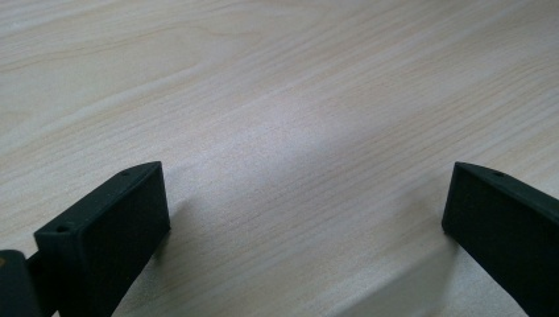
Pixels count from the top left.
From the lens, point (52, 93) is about one hundred thirty-eight millimetres away.
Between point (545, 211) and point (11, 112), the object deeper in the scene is point (11, 112).
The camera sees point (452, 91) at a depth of one hundred forty-one millimetres.
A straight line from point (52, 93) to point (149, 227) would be one hundred four millimetres long.
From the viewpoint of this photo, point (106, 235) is sixty-seven millimetres away.
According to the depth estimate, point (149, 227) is eighty-four millimetres from the camera.
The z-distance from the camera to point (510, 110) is one hundred thirty-seven millimetres.
